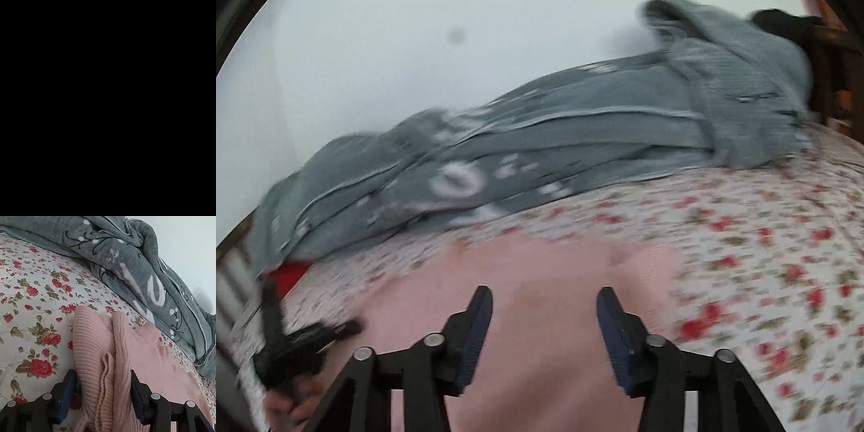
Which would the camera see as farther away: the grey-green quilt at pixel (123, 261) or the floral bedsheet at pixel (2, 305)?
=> the grey-green quilt
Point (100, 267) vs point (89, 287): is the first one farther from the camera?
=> yep
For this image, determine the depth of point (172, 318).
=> 37.8 centimeters
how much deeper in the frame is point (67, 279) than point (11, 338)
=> 14.6 centimeters
